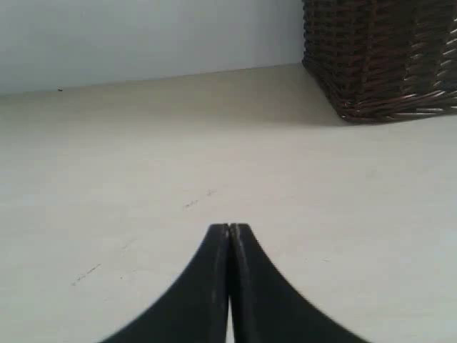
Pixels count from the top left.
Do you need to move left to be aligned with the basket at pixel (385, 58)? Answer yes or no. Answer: No
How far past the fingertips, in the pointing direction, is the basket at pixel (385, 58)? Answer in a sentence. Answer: Projected onto the approach axis, the distance from the fingertips to the basket at pixel (385, 58) comes to 0.322m.
